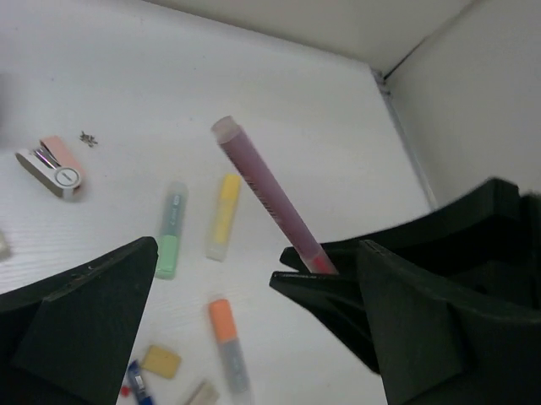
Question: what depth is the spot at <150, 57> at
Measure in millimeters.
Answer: ~473 millimeters.

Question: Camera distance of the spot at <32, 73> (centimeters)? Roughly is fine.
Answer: ~38 centimeters.

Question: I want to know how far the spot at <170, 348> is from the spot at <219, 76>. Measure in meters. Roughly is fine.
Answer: ~0.40 meters.

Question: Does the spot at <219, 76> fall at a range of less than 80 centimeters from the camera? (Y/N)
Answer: Y.

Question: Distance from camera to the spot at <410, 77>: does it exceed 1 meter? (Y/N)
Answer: N.

